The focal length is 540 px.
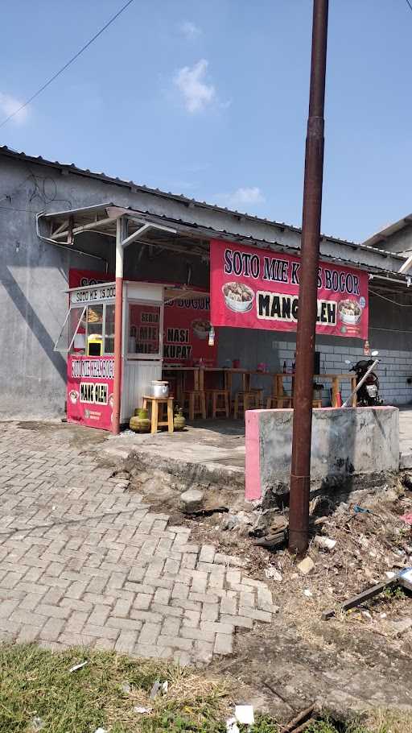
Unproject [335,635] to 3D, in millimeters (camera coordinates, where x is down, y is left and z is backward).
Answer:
(2071, -1003, -4133)

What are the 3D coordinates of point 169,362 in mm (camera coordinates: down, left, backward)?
(-94, 777, -11367)

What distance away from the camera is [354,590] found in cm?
490

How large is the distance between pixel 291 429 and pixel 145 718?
3367 millimetres

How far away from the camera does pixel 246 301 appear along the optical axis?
884 centimetres

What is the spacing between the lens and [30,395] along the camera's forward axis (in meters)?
9.73

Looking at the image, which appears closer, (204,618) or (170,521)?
(204,618)

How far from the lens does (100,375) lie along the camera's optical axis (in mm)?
9117

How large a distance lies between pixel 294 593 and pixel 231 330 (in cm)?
841

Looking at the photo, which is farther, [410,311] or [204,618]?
[410,311]

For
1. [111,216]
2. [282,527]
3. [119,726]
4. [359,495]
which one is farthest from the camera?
[111,216]

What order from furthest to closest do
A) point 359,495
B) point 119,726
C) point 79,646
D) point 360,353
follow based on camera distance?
point 360,353, point 359,495, point 79,646, point 119,726

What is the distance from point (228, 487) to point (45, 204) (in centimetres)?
652

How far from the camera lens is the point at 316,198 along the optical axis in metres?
5.14

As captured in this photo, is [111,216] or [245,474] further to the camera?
[111,216]

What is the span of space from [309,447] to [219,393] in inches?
257

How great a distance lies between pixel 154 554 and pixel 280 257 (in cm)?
617

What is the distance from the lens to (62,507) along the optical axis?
562 cm

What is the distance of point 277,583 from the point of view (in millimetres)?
4848

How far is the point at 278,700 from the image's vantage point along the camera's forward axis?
3234mm

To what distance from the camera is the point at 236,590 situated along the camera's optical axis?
4.60 metres

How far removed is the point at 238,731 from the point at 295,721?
1.15ft

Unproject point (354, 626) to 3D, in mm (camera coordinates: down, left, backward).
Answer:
(2099, -1201, -4332)
